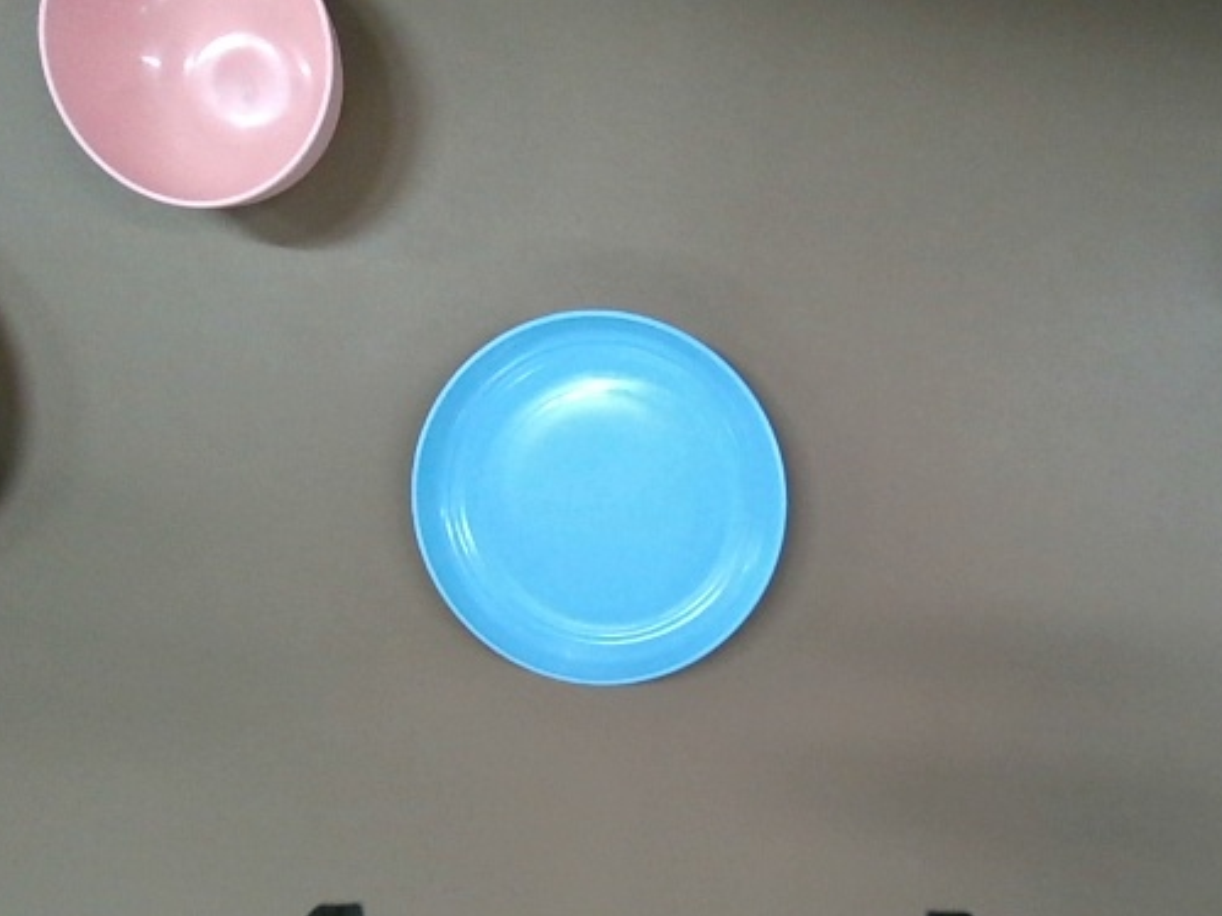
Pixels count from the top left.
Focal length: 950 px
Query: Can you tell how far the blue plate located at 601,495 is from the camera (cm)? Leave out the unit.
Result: 52.1
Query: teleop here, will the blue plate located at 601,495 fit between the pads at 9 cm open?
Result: no
